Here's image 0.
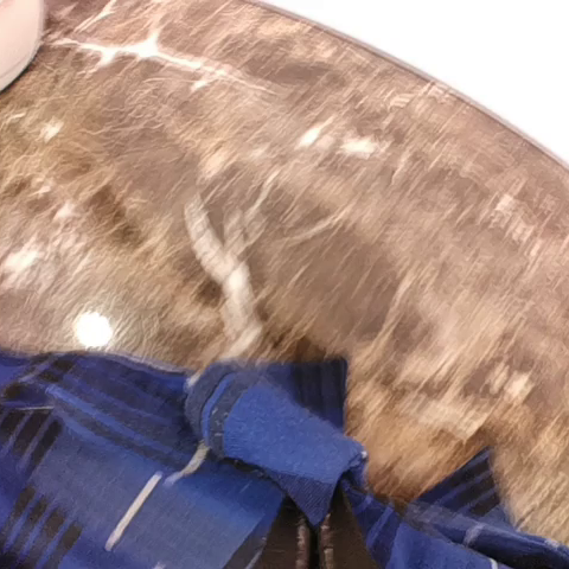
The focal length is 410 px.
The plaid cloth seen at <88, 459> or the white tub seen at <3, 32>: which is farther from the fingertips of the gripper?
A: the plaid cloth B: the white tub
B: the white tub
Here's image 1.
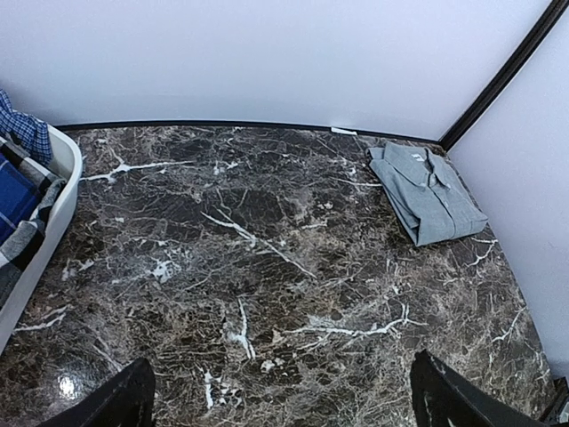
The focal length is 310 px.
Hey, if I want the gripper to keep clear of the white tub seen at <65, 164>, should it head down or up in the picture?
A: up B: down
B: down
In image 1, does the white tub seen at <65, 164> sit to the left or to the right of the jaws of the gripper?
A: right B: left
B: left
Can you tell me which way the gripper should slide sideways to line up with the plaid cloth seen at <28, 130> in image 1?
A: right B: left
B: left
